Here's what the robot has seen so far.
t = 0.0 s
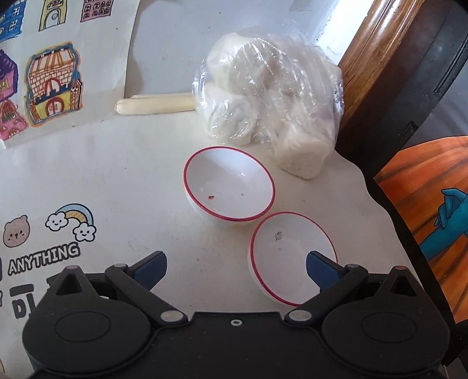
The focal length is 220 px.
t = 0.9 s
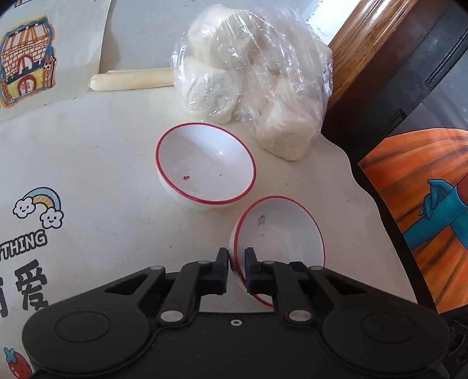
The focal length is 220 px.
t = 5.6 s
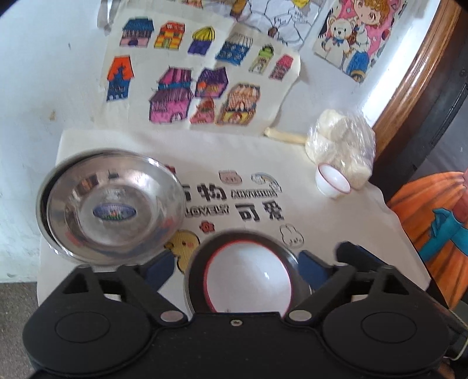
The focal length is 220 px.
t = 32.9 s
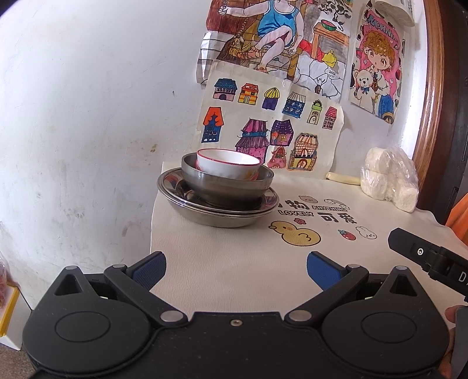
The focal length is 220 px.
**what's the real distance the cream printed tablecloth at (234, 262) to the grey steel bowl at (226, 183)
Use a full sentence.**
The direct distance between the cream printed tablecloth at (234, 262) and the grey steel bowl at (226, 183) works out to 94 mm.

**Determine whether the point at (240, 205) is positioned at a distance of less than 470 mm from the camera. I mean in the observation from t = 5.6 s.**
yes

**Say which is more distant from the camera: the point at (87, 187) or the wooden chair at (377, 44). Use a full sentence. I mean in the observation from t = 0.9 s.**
Checking the point at (87, 187) against the wooden chair at (377, 44), the farther from the camera turns out to be the wooden chair at (377, 44).

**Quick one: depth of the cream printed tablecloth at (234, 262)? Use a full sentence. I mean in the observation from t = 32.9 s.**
The range from the camera to the cream printed tablecloth at (234, 262) is 205 mm.

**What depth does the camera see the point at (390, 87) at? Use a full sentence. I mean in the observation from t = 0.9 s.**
From where the picture was taken, the point at (390, 87) is about 389 mm away.

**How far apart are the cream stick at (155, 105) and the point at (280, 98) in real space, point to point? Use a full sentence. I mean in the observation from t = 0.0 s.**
The estimated distance from the point at (280, 98) to the cream stick at (155, 105) is 165 mm.

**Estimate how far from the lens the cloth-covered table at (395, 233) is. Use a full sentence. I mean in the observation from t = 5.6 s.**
Along the camera's viewing axis, the cloth-covered table at (395, 233) is 457 mm out.

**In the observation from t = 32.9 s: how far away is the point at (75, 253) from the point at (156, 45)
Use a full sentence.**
Between the point at (156, 45) and the point at (75, 253), the distance is 567 mm.

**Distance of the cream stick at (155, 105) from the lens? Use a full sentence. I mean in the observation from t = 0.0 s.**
The distance between the lens and the cream stick at (155, 105) is 264 mm.

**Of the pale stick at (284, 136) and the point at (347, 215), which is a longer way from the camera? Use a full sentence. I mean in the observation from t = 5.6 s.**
From the camera's viewpoint, the farther of the pale stick at (284, 136) and the point at (347, 215) is the pale stick at (284, 136).

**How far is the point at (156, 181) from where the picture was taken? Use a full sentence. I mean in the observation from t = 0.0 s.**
The point at (156, 181) lies at roughly 220 mm from the camera.

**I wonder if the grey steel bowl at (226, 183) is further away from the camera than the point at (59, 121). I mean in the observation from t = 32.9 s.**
no

